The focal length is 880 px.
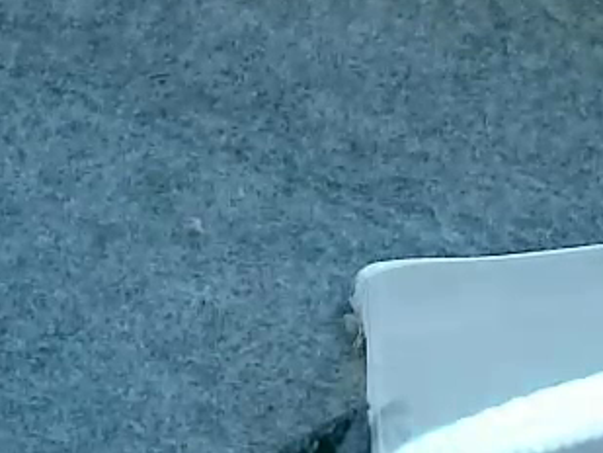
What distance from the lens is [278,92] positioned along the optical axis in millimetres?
335

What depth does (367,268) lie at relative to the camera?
0.307m

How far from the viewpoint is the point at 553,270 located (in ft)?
0.949

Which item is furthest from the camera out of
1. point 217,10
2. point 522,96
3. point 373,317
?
point 217,10

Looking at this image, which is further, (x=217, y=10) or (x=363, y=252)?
(x=217, y=10)

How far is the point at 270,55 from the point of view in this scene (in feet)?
1.118

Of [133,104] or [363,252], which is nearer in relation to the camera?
[363,252]

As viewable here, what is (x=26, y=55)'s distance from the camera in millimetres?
358

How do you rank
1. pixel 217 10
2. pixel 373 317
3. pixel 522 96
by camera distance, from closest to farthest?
pixel 373 317
pixel 522 96
pixel 217 10

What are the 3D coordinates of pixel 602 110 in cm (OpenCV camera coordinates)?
(10.7, -4.2, 31.1)

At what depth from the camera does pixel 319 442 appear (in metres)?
0.131

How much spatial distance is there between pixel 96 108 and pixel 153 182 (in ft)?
0.125

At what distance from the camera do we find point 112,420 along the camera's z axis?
306 mm

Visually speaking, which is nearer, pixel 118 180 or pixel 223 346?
pixel 223 346

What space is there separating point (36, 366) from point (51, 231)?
49 millimetres

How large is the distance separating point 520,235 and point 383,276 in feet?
0.164

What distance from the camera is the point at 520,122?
0.315m

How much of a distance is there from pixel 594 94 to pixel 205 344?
164 millimetres

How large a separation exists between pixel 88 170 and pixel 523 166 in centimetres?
15.9

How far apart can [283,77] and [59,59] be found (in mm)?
87

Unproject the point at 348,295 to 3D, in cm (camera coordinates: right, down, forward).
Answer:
(1.6, 2.4, 30.6)

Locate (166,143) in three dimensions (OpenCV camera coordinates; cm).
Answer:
(-4.9, -3.0, 33.6)

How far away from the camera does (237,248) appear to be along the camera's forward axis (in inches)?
12.54
